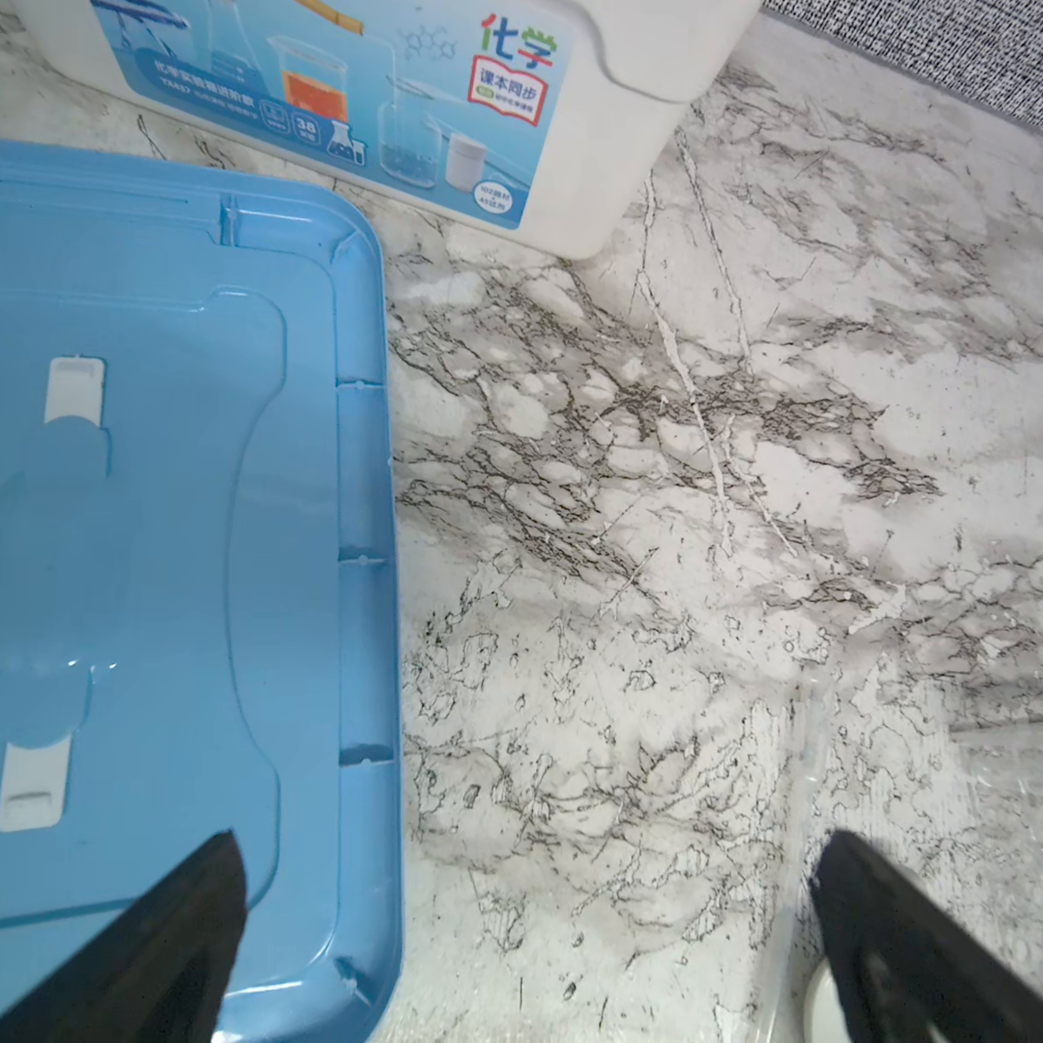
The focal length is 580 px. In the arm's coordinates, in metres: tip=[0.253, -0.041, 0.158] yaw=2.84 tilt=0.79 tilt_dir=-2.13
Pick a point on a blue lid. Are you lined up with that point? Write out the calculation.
Blue lid: pixel (36, 562)
Where the gripper would land if lowered straight down: (424, 782)
Gap right in the image ≈ -0.147 m
Gap up in the image ≈ 0.076 m
Image right, in the arm's axes = (cos(yaw), sin(yaw)) = (cos(2.84), sin(2.84)) = (-0.955, 0.297)
Image up, in the arm's axes = (-sin(yaw), cos(yaw)) = (-0.297, -0.955)
Move = gap right × image right + gap up × image up = -0.147 × (-0.955, 0.297) + 0.076 × (-0.297, -0.955) = (0.118, -0.116) m
Target = tip + move = (0.253, -0.041) + (0.118, -0.116) = (0.371, -0.157) m
Length of the move = √(0.118² + (-0.116)²) = 0.165 m
Lined up (within 0.02 m)? 0.165 ≥ 0.02, so no
